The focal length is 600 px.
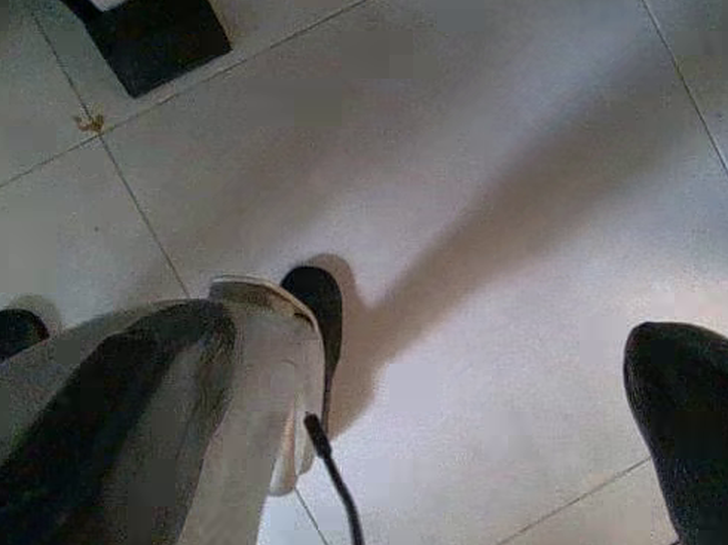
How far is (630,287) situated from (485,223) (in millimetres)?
172

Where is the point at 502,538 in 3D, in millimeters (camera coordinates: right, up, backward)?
(149, -285, -632)

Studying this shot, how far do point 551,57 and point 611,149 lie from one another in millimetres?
115

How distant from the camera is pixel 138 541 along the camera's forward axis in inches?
2.82

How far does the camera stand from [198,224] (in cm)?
61.1

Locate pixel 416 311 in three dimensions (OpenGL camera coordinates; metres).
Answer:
(0.055, -0.040, -0.625)

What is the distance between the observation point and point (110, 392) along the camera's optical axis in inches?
2.77

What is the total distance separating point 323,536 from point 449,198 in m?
0.38

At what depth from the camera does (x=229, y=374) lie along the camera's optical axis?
105 millimetres

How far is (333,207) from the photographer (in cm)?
61.8

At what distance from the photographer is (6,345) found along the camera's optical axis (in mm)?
582

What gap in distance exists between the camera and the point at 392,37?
62.3 cm

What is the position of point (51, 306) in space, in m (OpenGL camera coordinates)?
(-0.306, -0.034, -0.602)

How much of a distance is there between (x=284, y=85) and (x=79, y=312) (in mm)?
304

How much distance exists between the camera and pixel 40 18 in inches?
24.01

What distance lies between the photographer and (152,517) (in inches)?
2.94

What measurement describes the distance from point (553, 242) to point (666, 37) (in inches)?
9.82

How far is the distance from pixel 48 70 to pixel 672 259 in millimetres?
667
